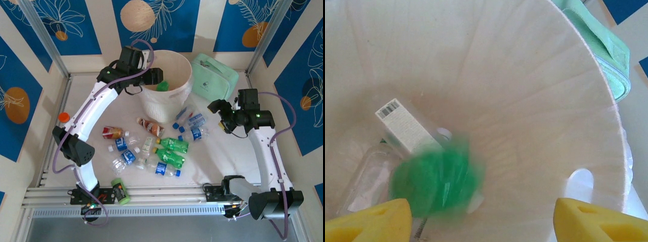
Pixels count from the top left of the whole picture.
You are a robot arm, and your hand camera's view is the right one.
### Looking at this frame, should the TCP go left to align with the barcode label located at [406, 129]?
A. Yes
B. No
A

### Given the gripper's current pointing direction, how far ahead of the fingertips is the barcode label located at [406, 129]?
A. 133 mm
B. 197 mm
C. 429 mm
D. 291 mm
B

